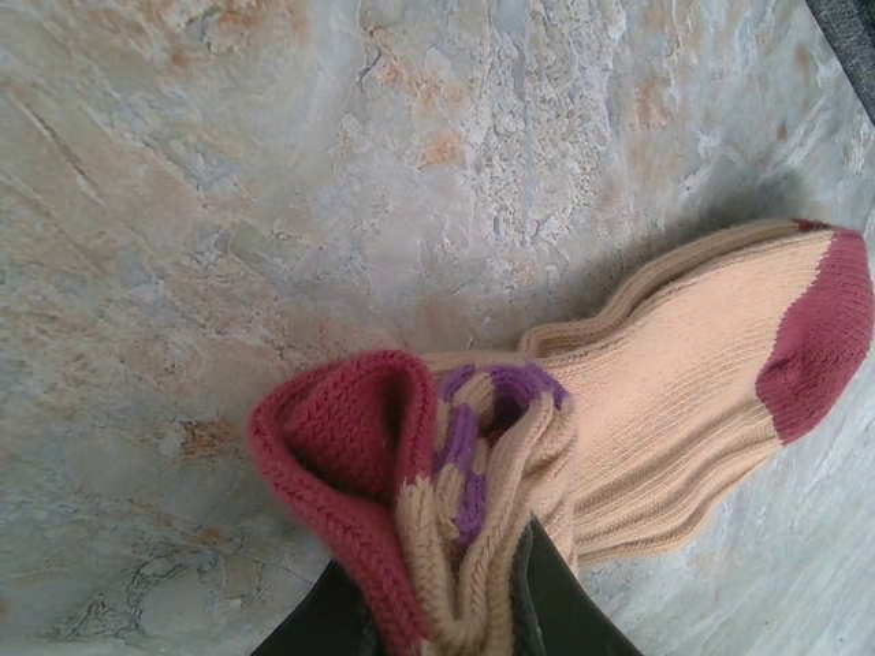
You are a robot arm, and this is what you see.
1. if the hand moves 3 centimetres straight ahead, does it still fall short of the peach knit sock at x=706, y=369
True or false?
true
